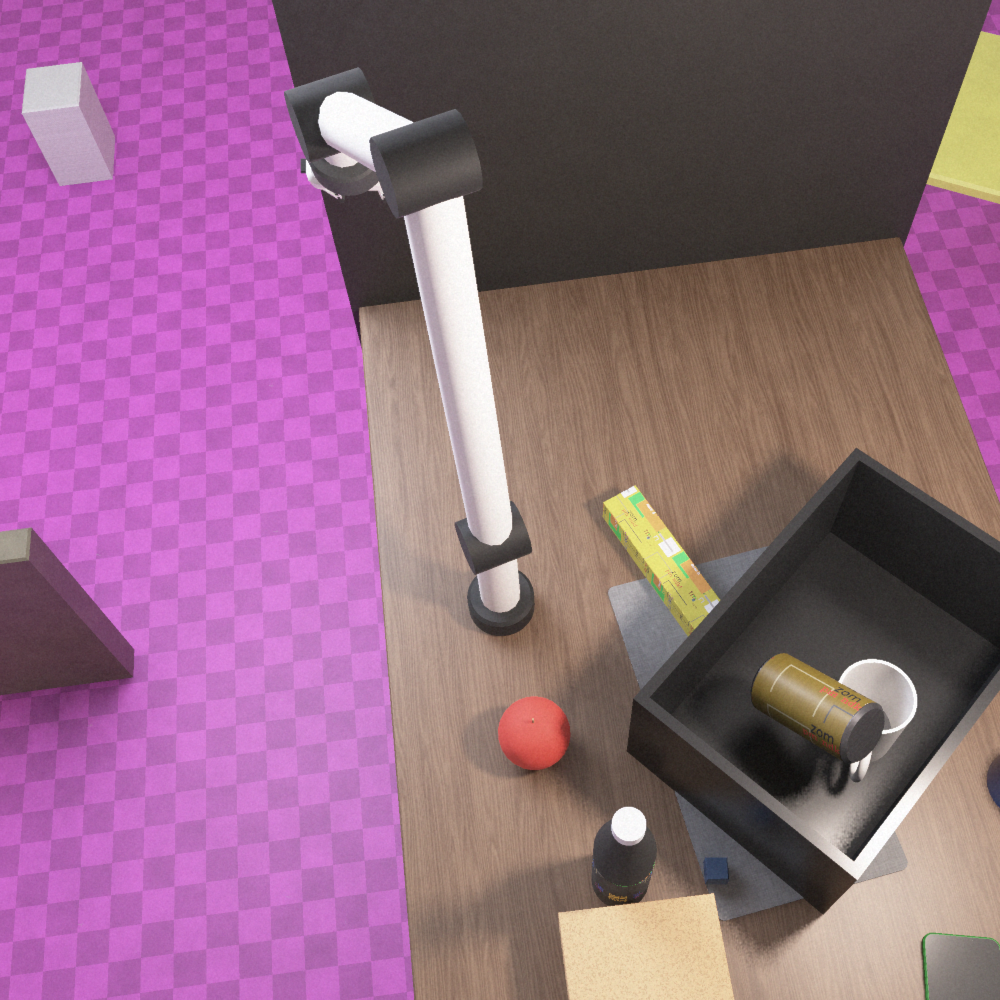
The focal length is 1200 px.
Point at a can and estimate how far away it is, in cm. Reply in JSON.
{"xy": [818, 707], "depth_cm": 117.1}
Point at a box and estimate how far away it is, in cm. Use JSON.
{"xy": [660, 558], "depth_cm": 139.1}
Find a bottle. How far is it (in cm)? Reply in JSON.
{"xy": [623, 858], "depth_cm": 109.8}
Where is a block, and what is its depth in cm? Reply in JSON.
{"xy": [716, 870], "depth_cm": 123.2}
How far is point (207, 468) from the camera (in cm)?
253.5
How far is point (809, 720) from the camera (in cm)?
117.5
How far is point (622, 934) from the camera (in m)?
1.162
